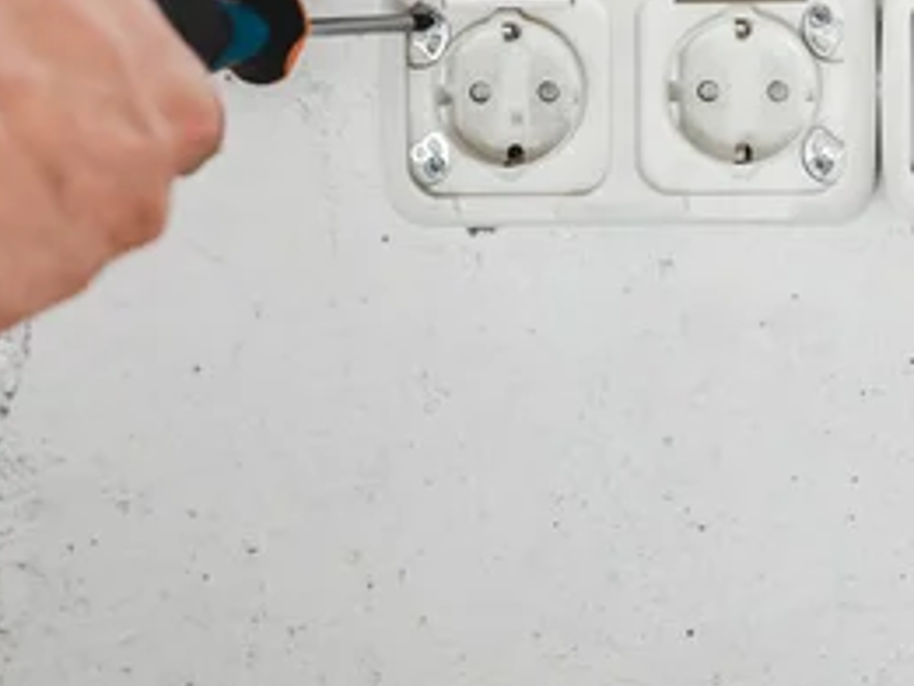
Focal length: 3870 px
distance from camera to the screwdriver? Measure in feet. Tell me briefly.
Measured from the camera, the screwdriver is 3.6 ft away.

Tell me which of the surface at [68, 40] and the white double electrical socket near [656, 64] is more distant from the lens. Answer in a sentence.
Comparing the white double electrical socket near [656, 64] and the surface at [68, 40], the more distant object is the white double electrical socket near [656, 64].

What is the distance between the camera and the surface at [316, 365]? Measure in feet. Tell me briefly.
The depth at the surface at [316, 365] is 4.1 ft.

